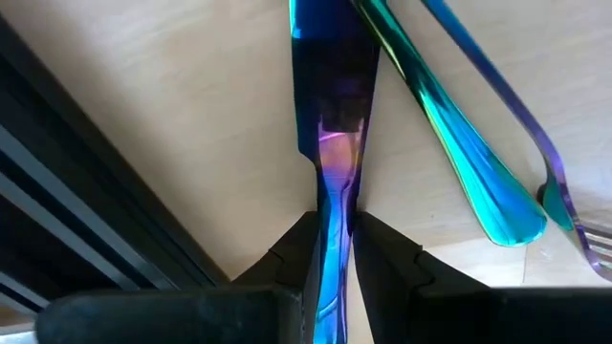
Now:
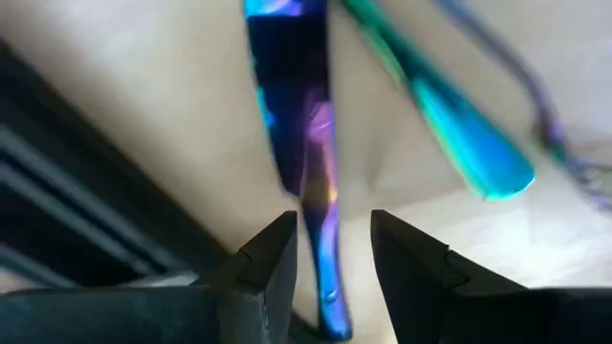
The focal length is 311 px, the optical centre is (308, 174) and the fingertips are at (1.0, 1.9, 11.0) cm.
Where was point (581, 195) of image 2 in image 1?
[579, 255]
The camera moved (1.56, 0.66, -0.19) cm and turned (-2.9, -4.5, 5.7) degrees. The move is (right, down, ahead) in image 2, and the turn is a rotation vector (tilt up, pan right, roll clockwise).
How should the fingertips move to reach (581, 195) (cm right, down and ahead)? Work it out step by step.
Same point in image 1: (579, 255)
Lens distortion: small
Without the rotation = (579, 255) rotated by (2.9, 4.5, -5.7) degrees = (629, 214)
Shift in x = 629 - 581 = 48 px
Pixels from centre = 629 - 308 = 321 px
Depth = (focal length * move right - pixels from centre * move ahead) / shift = (311 * 1.56 - 321 * (-0.19)) / 48 = (485.16 - (-60.99)) / 48 = 546.15 / 48 = 11.4 cm
Right of the camera ~ 10.2 cm
Down from the camera ~ 0.8 cm
Offset = (right, down, depth) - fingertips = (10.2, 0.8, 11.4) - (1.0, 1.9, 11.0) = (9.2, -1.1, 0.4) cm
Between the fingers? no
